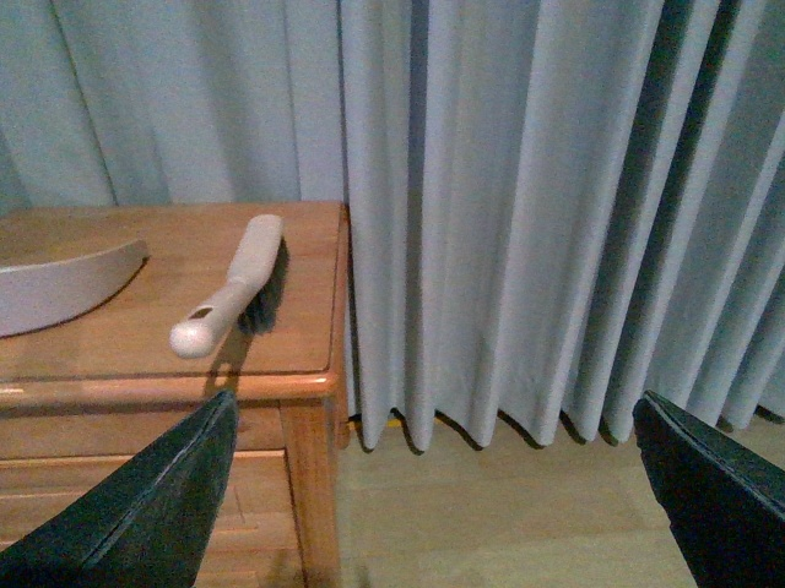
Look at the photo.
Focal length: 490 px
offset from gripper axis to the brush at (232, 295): left: 0.13 m; down: 0.11 m
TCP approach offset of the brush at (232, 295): 0.23 m
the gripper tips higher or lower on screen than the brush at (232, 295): lower
